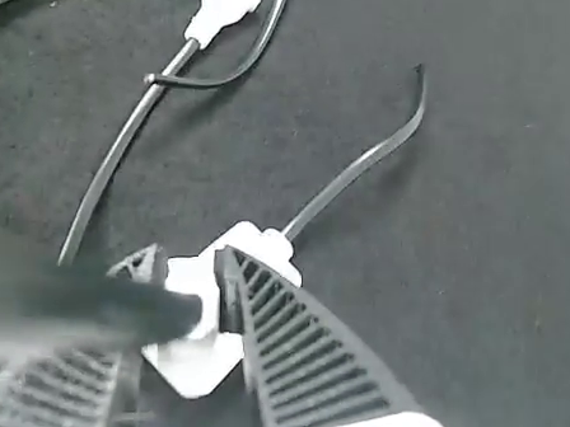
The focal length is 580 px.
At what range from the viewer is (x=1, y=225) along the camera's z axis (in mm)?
168

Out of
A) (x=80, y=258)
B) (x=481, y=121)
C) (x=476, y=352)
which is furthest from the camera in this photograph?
(x=481, y=121)

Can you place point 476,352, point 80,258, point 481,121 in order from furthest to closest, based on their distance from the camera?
point 481,121 → point 476,352 → point 80,258

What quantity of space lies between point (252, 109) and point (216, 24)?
0.124 ft

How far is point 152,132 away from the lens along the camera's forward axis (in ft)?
0.655

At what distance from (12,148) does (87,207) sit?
3.1 centimetres

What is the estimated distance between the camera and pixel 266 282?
11.6cm

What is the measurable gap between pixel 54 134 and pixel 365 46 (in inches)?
5.56

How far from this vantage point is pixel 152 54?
0.212 m

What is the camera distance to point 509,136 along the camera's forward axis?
0.881 ft

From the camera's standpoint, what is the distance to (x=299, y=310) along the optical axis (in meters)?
0.110

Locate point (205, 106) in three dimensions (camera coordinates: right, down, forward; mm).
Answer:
(-30, -40, 212)

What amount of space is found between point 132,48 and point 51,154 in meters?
0.054

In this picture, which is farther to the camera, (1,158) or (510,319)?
(510,319)

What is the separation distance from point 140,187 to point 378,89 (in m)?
0.115

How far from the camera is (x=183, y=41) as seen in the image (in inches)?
8.63

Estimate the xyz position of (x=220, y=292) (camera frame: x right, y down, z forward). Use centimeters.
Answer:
(-1.3, 1.6, 12.0)

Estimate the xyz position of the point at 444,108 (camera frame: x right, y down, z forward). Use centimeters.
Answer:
(7.0, -4.6, 26.0)

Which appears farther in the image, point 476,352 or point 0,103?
point 476,352

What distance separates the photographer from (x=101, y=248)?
178 mm

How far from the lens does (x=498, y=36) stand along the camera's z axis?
0.294 metres

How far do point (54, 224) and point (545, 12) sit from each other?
0.904 feet

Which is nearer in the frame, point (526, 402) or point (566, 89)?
point (526, 402)
